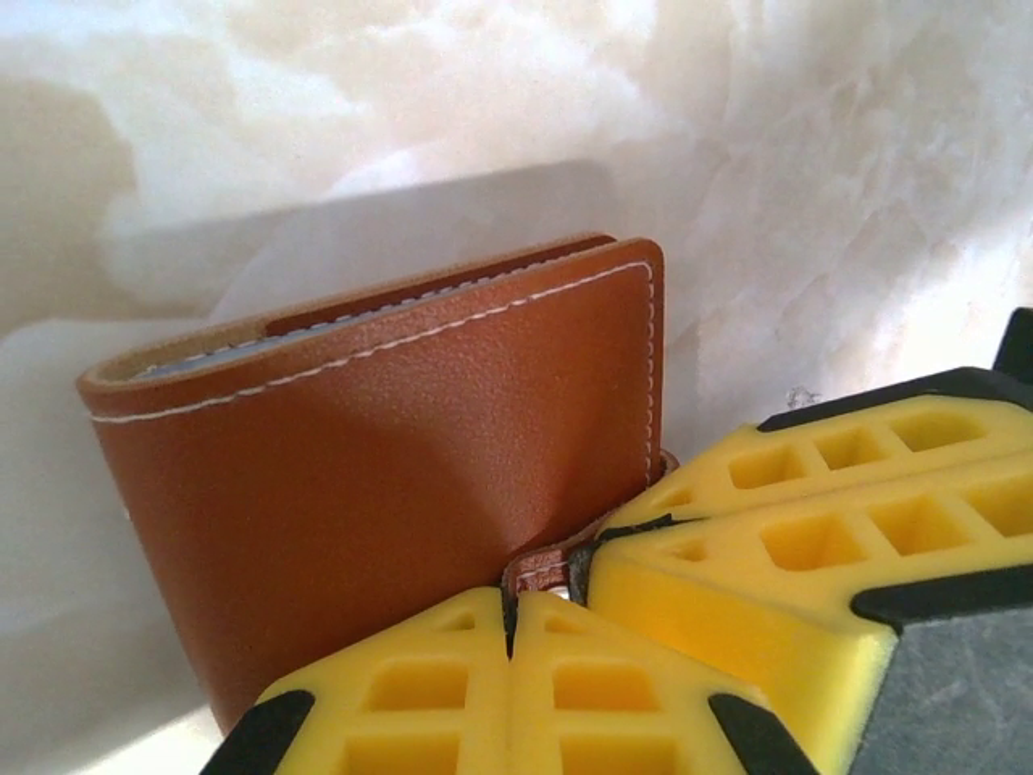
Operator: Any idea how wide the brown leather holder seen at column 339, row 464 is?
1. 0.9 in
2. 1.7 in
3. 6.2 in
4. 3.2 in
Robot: 2
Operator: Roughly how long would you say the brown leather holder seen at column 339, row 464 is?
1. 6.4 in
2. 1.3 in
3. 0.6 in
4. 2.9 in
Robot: 4
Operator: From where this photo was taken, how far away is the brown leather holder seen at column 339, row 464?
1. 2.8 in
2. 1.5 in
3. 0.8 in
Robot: 1
